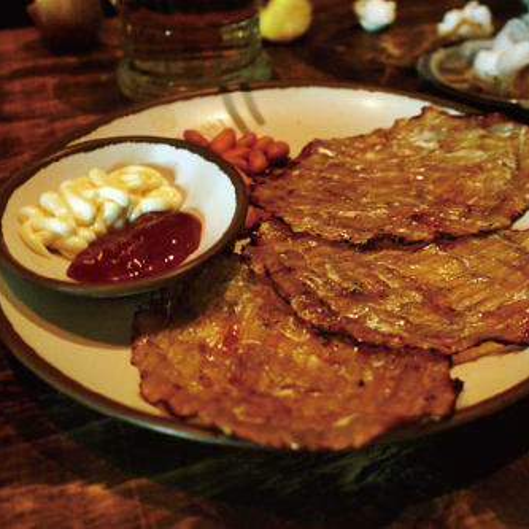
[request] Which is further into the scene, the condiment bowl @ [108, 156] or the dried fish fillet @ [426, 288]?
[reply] Looks like the condiment bowl.
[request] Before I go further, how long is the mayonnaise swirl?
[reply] Roughly 2.5 inches at its longest.
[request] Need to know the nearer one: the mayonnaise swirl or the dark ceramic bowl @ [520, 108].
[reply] I'd say the mayonnaise swirl.
